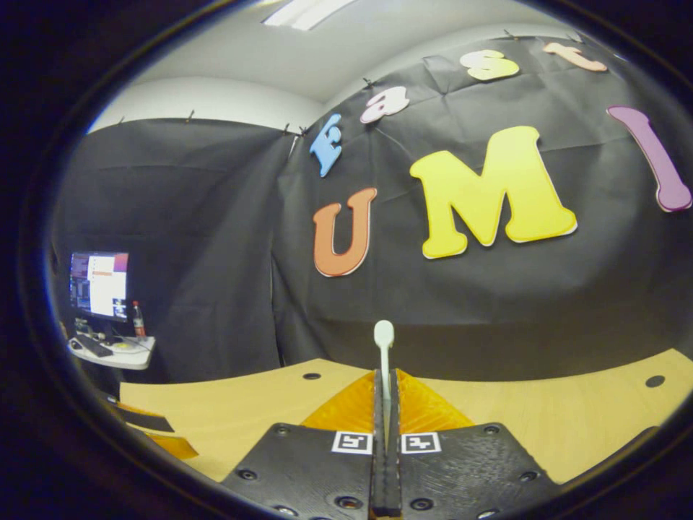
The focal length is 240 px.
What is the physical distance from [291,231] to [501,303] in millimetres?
933

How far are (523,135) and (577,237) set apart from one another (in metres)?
0.324

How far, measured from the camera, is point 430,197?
0.574 metres

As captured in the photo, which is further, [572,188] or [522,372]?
[522,372]

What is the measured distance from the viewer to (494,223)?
43.3cm

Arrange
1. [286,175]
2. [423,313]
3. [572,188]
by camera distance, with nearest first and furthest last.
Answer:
[572,188] < [423,313] < [286,175]

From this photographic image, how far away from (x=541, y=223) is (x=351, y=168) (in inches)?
28.07

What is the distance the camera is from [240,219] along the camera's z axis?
109.3cm

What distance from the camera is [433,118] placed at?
58.9cm

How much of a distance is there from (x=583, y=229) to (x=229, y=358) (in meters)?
1.279

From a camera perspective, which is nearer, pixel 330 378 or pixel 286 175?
pixel 330 378

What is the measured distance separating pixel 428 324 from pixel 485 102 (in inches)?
29.93

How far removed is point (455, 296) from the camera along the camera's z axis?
18.70 inches

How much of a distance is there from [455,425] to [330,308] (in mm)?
729

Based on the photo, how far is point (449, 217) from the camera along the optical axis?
52.5cm

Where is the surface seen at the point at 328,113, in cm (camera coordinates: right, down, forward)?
(-15.8, -96.7, 110.8)

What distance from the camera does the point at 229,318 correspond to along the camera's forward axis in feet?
3.047

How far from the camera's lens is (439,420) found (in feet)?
0.238

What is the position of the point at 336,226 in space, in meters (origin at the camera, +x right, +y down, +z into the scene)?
(-0.041, -0.142, 0.860)

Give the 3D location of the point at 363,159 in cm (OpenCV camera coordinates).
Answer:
(4.9, -43.6, 80.9)

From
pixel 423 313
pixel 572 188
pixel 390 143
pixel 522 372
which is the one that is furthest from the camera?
pixel 390 143

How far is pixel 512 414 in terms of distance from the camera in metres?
0.239

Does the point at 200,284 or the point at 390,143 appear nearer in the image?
the point at 390,143
